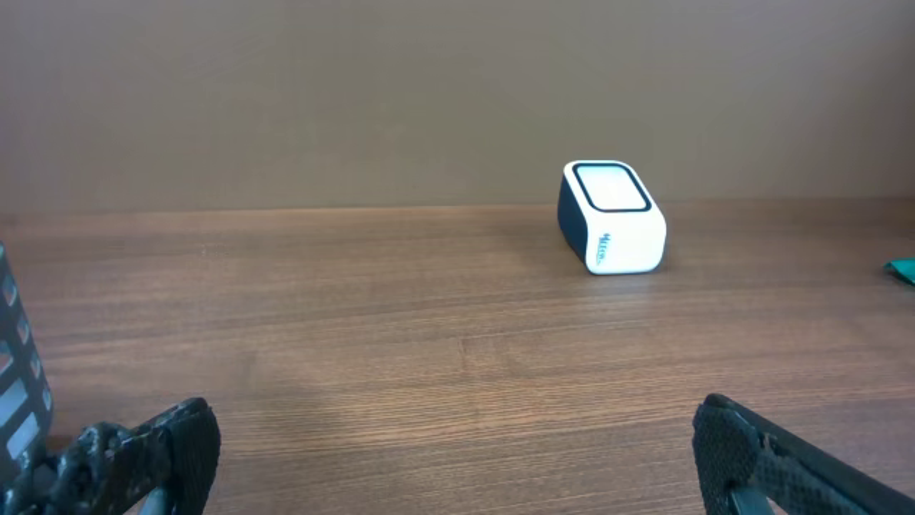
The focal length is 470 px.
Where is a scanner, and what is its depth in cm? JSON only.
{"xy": [612, 235], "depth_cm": 46.9}
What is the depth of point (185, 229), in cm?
53.3
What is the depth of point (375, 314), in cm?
41.2
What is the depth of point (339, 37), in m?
0.511
